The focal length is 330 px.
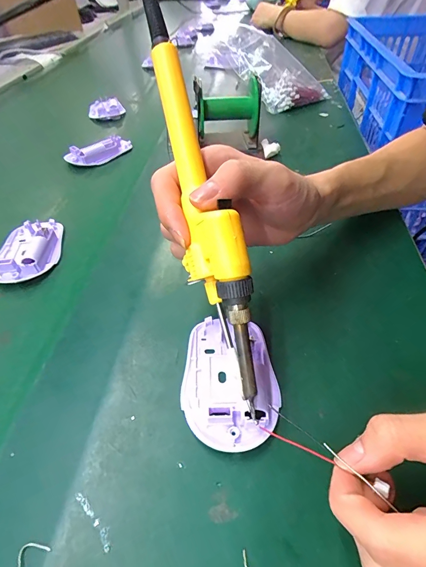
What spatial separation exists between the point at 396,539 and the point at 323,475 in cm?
6.3

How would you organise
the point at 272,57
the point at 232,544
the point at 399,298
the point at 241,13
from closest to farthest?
1. the point at 232,544
2. the point at 399,298
3. the point at 272,57
4. the point at 241,13

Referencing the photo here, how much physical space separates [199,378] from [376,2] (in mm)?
962

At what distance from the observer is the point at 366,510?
5.60 inches

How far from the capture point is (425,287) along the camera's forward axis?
28.8 cm

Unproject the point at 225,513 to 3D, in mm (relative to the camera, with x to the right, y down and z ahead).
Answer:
(6, 122, 177)

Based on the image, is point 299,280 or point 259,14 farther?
point 259,14

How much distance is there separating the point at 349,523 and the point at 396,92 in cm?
57.1

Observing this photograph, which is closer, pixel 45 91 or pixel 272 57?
pixel 272 57

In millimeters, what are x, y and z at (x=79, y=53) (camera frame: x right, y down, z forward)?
(-371, -640, 931)

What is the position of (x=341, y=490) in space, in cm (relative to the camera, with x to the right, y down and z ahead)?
(6.0, 9.7, 15.6)

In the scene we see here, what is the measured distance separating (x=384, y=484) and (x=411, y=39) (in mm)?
947

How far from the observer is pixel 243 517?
0.18 metres

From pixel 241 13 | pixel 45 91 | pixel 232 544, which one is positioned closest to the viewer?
pixel 232 544

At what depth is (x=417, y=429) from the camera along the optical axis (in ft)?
0.51

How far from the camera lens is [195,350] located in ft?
0.80

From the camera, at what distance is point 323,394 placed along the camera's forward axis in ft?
0.73

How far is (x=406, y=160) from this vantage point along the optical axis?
0.32 m

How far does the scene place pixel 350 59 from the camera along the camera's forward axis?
739 millimetres

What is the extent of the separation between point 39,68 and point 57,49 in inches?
5.68

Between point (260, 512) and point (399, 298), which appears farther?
point (399, 298)

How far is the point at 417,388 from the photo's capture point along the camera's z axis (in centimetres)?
22.5

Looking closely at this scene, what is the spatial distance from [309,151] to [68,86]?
73.2cm
